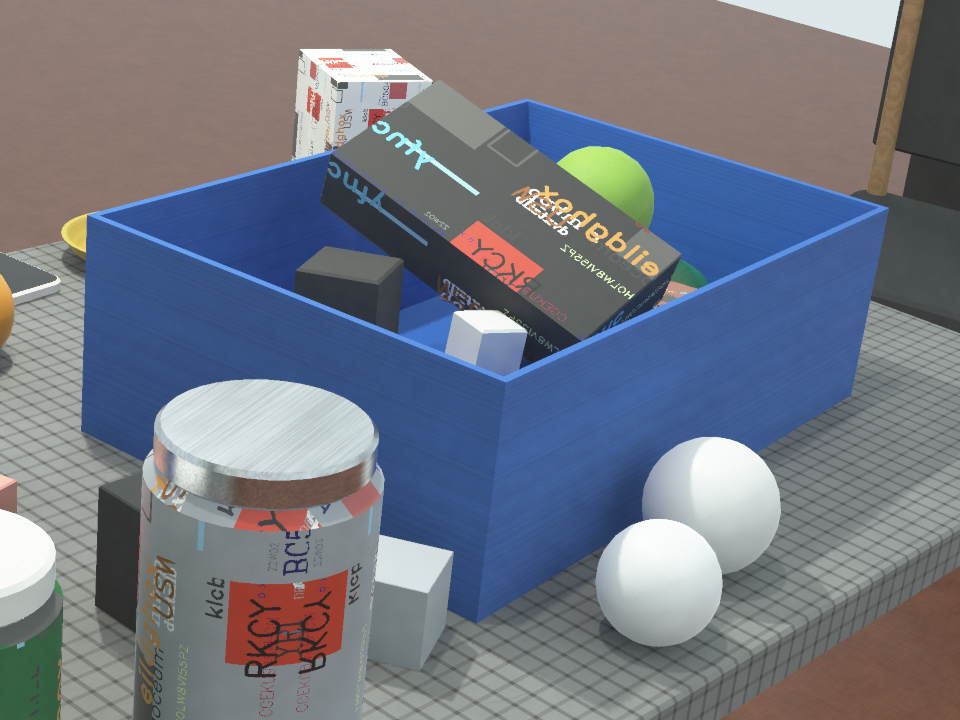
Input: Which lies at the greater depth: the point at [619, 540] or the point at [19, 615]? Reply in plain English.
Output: the point at [619, 540]
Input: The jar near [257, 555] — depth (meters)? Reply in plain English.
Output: Depth: 0.649 metres.
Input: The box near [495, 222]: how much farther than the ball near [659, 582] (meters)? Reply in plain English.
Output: The gap is 0.148 metres.
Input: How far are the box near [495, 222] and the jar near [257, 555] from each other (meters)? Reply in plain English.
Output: Around 0.358 metres.
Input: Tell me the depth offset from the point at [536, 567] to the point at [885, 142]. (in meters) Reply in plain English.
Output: By about 1.786 metres.
